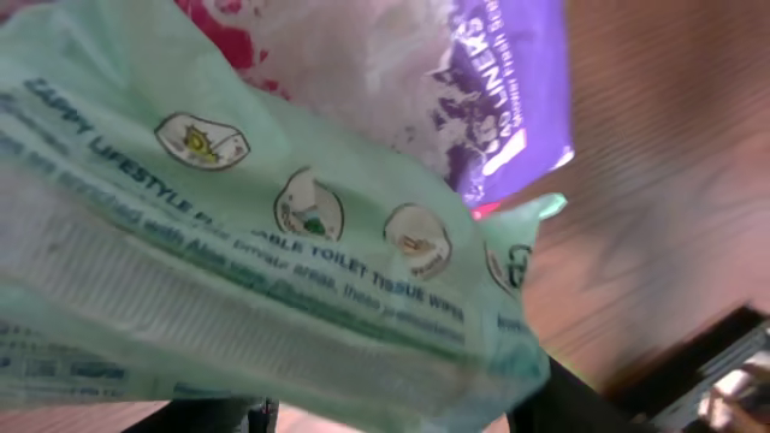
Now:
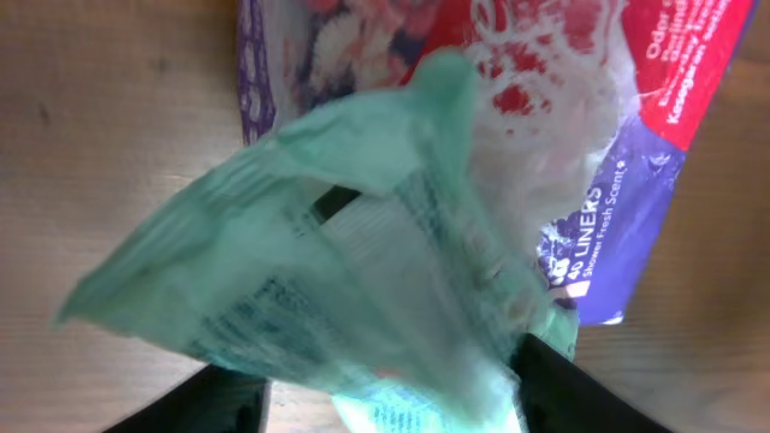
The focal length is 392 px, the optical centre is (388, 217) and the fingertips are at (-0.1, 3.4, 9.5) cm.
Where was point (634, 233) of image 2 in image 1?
[542, 50]
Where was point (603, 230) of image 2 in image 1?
[508, 63]
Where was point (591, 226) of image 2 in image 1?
[492, 66]
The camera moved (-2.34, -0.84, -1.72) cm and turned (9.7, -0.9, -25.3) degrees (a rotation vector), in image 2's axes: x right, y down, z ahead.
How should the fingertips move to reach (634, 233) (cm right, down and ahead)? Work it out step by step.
Match in image 1: (542, 50)
Lens distortion: small
Without the rotation = (542, 50) rotated by (-9.7, 0.9, 25.3) degrees = (583, 199)
Disparity in x = 583 - 634 = -51 px
Pixels from centre = 583 - 388 = 195 px
Depth = (focal length * move right - pixels from centre * move ahead) / disparity = (392 * (-2.34) - 195 * (-1.72)) / (-51) = (-917.28 - (-335.4)) / (-51) = -581.88 / (-51) = 11.4 cm
Right of the camera = (x - centre x) * depth / focal length = (634 - 388) * 11.4 / 392 = 7.2 cm
Down from the camera = (y - centre y) * depth / focal length = (233 - 217) * 11.4 / 392 = 0.5 cm
From the fingertips = (right, down, depth) - fingertips = (7.2, 0.5, 11.4) - (-0.1, 3.4, 9.5) = (7.3, -2.9, 1.9) cm
If I closed now, would that point be between the fingertips? no
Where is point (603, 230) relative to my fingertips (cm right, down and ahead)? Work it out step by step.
Match in image 1: (508, 63)
Lens distortion: small
Without the rotation = (508, 63) rotated by (-9.7, 0.9, 25.3) degrees = (549, 197)
Disparity in x = 549 - 603 = -54 px
Pixels from centre = 549 - 388 = 161 px
Depth = (focal length * move right - pixels from centre * move ahead) / disparity = (392 * (-2.34) - 161 * (-1.72)) / (-54) = (-917.28 - (-276.92)) / (-54) = -640.36 / (-54) = 11.9 cm
Right of the camera = (x - centre x) * depth / focal length = (603 - 388) * 11.9 / 392 = 6.5 cm
Down from the camera = (y - centre y) * depth / focal length = (230 - 217) * 11.9 / 392 = 0.4 cm
From the fingertips = (right, down, depth) - fingertips = (6.5, 0.4, 11.9) - (-0.1, 3.4, 9.5) = (6.6, -3.0, 2.4) cm
If I closed now, would that point be between the fingertips? no
